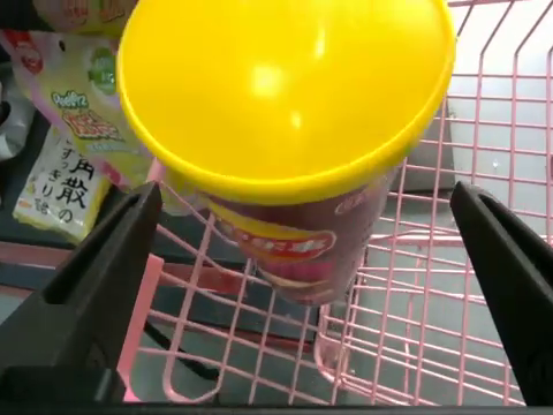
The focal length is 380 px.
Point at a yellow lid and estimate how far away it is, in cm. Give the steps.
Pixel: (282, 91)
Edges: (122, 102), (440, 102)
Span in pixels = 440 - 122 = 318 px
Actual span ~ 6.4 cm
Depth = focal length * actual span / span in pixels = 380 * 6.4 / 318 = 7.6 cm
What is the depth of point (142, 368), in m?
0.915
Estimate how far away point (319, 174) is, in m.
0.070
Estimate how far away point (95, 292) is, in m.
0.081
